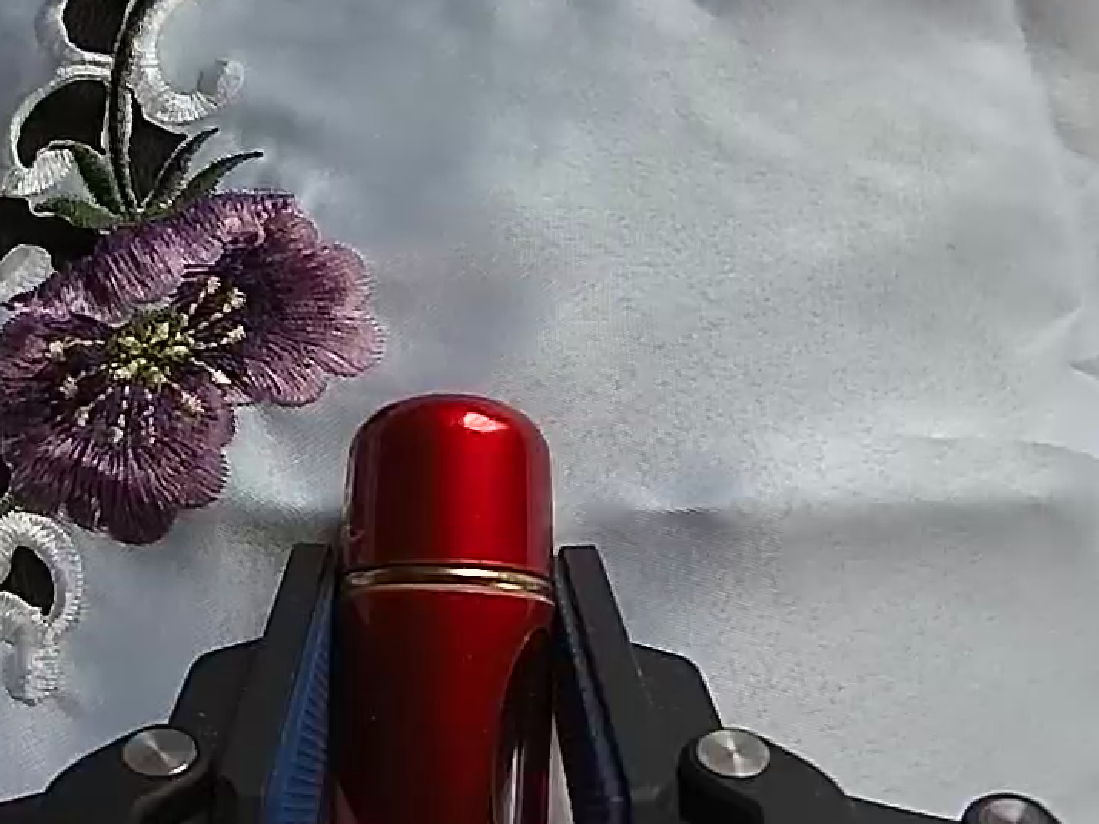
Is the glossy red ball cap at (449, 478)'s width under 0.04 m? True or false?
true
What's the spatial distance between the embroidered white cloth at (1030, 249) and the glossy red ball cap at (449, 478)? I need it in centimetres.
12.0 cm
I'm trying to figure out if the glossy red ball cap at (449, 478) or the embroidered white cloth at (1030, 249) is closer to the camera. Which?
the glossy red ball cap
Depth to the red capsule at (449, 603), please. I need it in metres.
0.103 m
